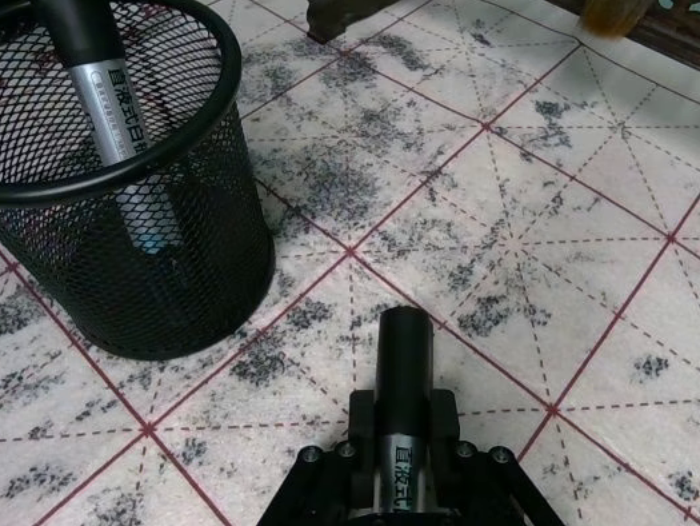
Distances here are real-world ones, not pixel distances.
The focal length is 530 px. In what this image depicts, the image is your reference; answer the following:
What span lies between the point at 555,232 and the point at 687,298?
5.9 centimetres

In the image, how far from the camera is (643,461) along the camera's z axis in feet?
0.580

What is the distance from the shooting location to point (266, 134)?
0.269m

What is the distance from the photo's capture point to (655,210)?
235mm

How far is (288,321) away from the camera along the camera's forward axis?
211 millimetres

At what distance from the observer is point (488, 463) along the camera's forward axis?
0.463 feet

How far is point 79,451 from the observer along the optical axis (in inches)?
7.26

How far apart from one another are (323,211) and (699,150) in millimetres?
194

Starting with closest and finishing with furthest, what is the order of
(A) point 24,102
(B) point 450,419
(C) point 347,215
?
1. (B) point 450,419
2. (A) point 24,102
3. (C) point 347,215

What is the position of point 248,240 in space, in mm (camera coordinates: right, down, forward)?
(-37, -8, 193)

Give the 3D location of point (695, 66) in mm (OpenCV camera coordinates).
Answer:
(149, -85, 214)

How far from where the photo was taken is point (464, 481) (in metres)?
0.139

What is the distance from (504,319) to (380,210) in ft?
0.243

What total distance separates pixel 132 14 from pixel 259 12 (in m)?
0.175

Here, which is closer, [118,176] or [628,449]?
[118,176]

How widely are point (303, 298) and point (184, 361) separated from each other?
5.1 cm

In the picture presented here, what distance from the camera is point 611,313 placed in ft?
0.680

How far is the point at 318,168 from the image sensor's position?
25.5 centimetres

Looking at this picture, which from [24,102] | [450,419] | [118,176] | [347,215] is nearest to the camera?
[118,176]

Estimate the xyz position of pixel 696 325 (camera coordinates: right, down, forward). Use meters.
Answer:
(0.139, 0.025, 0.203)

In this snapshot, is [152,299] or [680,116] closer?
[152,299]

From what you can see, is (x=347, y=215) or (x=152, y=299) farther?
(x=347, y=215)

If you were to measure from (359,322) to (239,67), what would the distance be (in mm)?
106
